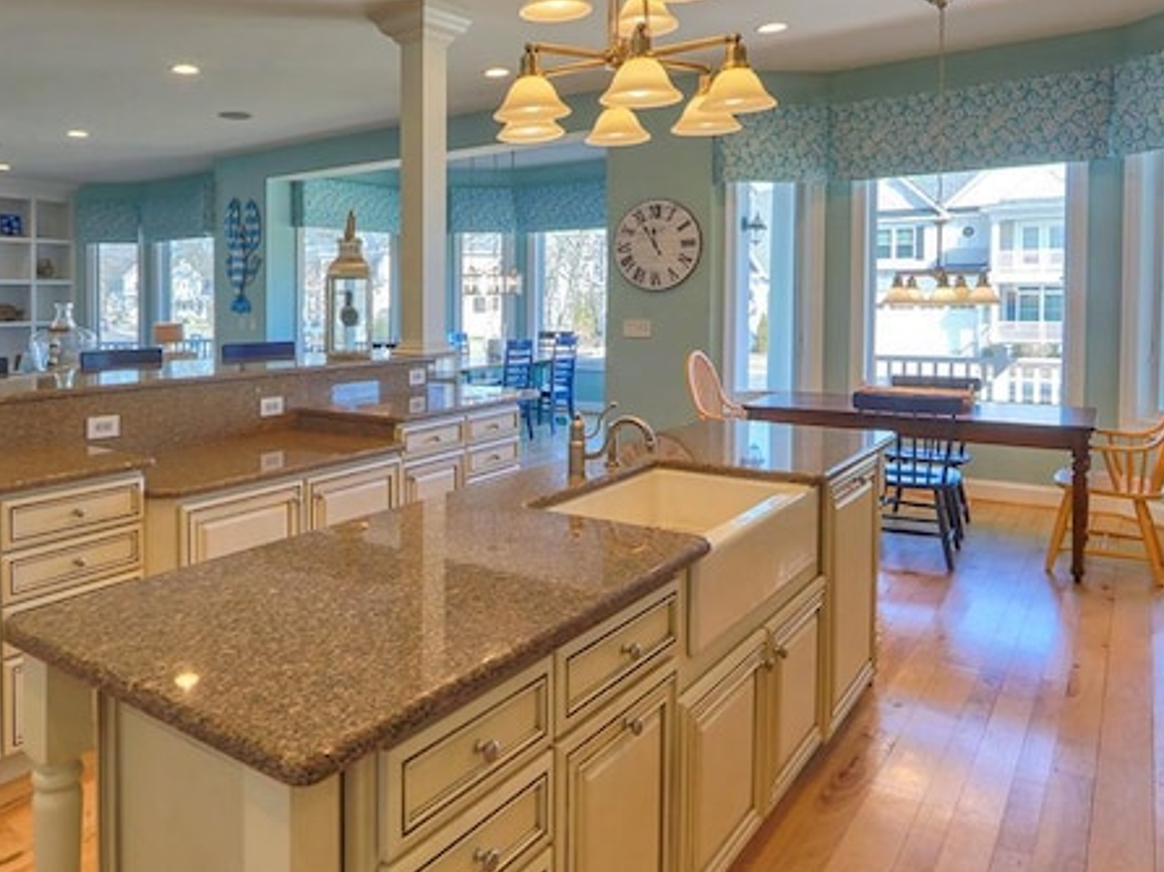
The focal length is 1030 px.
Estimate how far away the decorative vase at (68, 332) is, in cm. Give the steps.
Opposite edges: (68, 302), (68, 370)
Physical span ≈ 35.3 cm
Span in pixels = 370 − 302 = 68 px
Depth = focal length × physical span / span in pixels = 1030 × 35.3 / 68 = 534.7 cm
